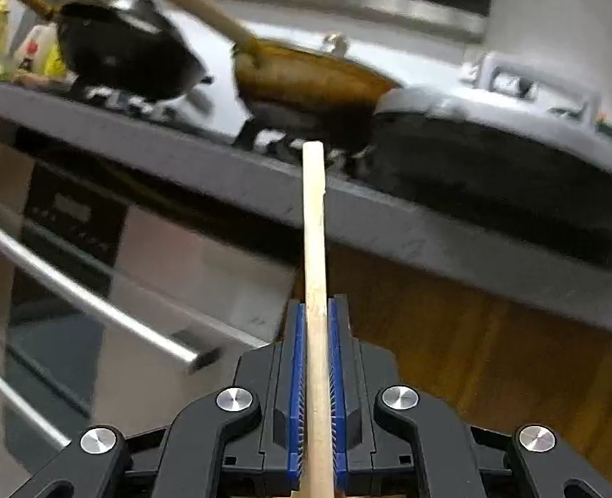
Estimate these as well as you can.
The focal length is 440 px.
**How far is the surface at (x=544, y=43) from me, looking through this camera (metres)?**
approximately 0.796 metres

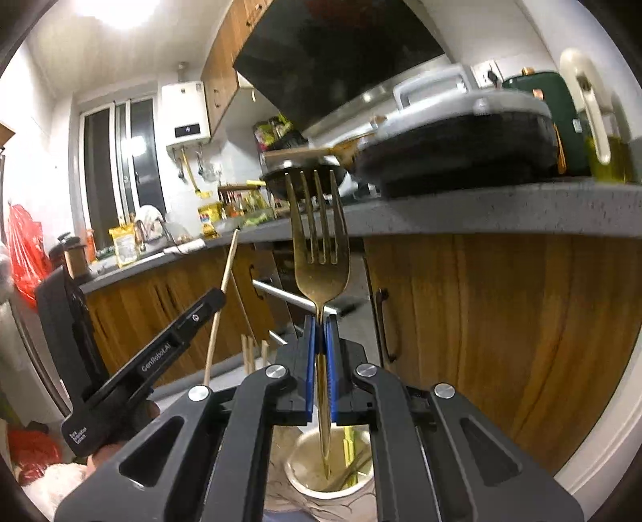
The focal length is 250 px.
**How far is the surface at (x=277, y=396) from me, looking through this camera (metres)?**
approximately 0.072 metres

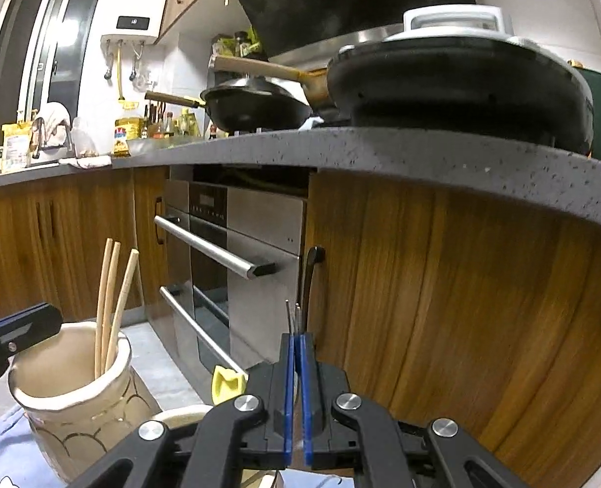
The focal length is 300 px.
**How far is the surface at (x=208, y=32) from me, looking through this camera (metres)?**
approximately 1.312 metres

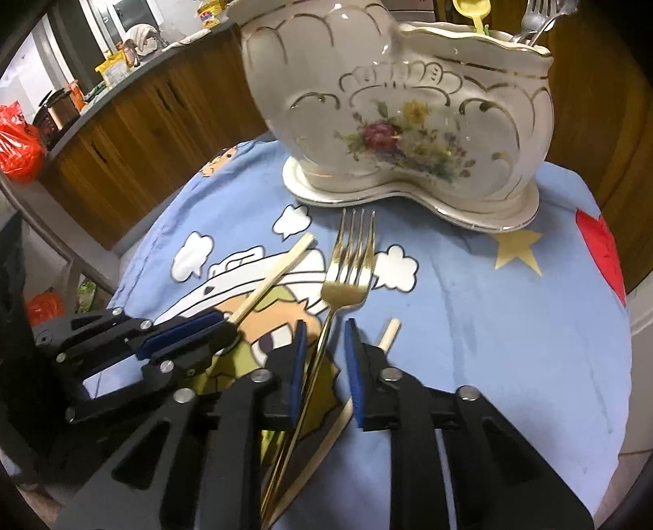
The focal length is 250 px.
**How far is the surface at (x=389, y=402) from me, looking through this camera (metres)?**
approximately 0.069 metres

